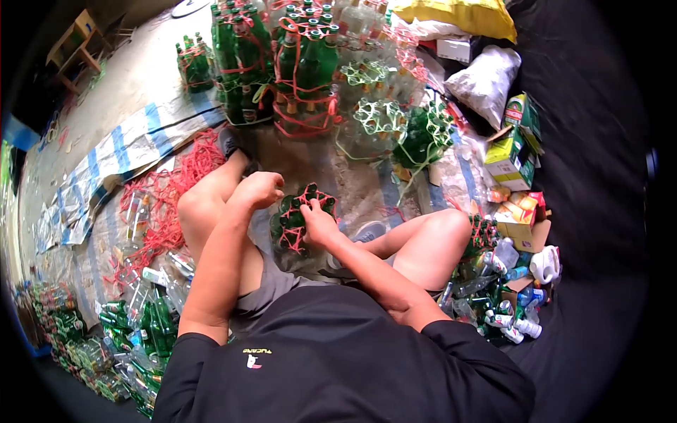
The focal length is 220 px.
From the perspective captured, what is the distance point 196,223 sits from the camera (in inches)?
14.15

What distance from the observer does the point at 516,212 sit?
0.825 meters

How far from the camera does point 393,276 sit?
1.336 feet

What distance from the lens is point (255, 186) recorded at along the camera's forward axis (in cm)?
41.2

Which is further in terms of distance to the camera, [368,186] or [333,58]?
[368,186]

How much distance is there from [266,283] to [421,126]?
32.22 inches

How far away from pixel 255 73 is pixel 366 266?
723mm

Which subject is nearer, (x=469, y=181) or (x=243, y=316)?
(x=243, y=316)

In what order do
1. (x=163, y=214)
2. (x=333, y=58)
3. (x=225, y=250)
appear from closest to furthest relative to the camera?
(x=225, y=250), (x=333, y=58), (x=163, y=214)

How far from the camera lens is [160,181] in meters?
0.793

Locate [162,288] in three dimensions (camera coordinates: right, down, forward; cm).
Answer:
(-76.4, 39.3, 71.5)

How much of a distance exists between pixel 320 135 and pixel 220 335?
81.7 cm

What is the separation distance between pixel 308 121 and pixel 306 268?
0.592 metres

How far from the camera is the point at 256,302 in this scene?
0.402 m

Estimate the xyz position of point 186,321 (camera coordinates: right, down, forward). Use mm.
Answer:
(-238, 197, 263)

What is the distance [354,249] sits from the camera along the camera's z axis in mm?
483

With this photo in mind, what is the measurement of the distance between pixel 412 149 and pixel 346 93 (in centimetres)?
36.6

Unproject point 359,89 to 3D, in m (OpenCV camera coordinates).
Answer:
(0.127, -0.469, 0.807)

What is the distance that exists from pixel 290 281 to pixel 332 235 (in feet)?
0.499

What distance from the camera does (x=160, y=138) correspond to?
2.638ft

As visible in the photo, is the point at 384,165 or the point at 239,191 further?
the point at 384,165

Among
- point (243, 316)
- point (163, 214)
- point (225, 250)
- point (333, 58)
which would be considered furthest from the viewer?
point (163, 214)

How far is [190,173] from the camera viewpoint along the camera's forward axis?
0.786m
